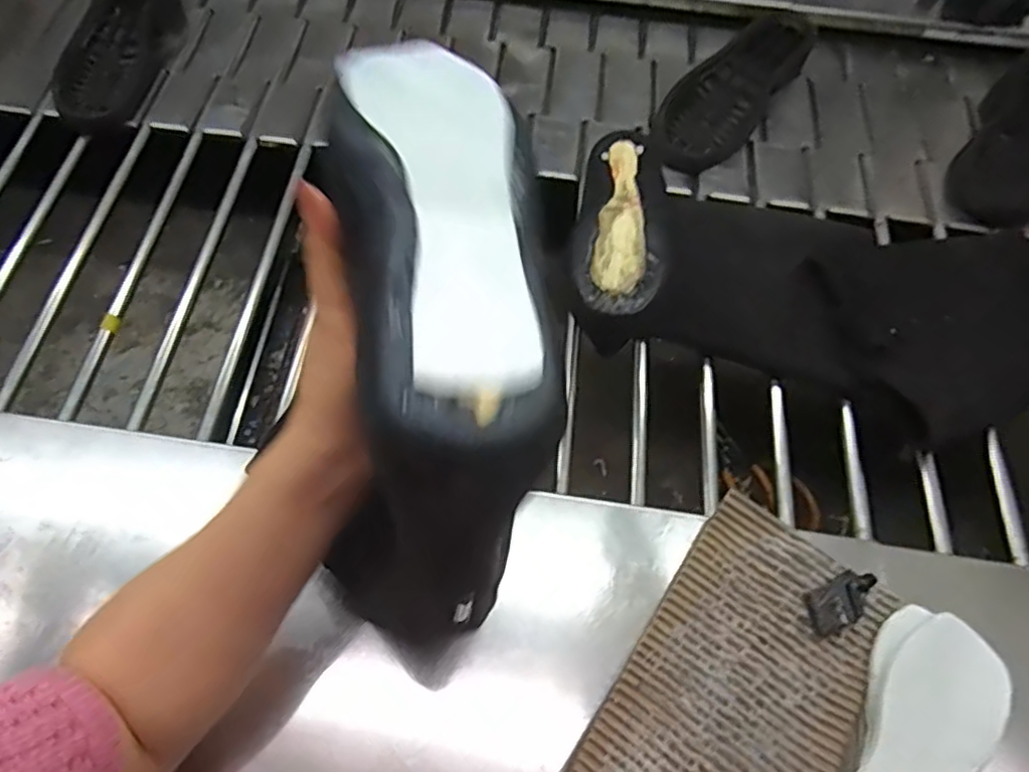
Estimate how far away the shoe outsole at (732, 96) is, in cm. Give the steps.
Edge pixels: (806, 21), (662, 165)
True size ~ 24.5 cm
Apparent size = sqrt((806 - 662)**2 + (165 - 21)**2) = 204 px
Focal length ~ 650 px
Depth = focal length * true size / apparent size = 650 * 24.5 / 204 = 78.1 cm
